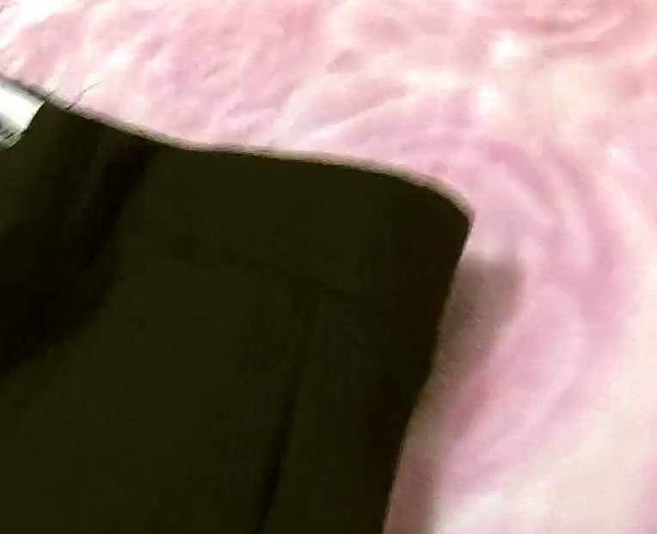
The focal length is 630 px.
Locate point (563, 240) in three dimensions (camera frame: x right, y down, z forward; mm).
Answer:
(68, -10, 179)

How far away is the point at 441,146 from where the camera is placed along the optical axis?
0.206m

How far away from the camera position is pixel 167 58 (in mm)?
269

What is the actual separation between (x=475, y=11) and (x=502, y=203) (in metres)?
0.101

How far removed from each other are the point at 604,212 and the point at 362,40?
0.380 feet

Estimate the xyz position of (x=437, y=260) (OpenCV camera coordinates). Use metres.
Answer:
(0.029, -0.002, 0.171)

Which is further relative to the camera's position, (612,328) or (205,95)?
(205,95)

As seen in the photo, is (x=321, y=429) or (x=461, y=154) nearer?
(x=321, y=429)

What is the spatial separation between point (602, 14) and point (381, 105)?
0.354 feet

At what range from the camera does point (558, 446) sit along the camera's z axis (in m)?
0.148

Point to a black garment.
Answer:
(73, 355)

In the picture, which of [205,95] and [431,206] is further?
[205,95]

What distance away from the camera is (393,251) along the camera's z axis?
0.165 meters

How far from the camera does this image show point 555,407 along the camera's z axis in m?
0.153

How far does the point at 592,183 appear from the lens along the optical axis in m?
0.188

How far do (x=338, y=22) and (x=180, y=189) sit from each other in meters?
0.109

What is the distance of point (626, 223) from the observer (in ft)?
0.585

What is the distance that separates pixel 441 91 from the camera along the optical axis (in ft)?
0.724

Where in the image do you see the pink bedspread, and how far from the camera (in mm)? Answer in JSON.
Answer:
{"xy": [613, 164], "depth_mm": 191}
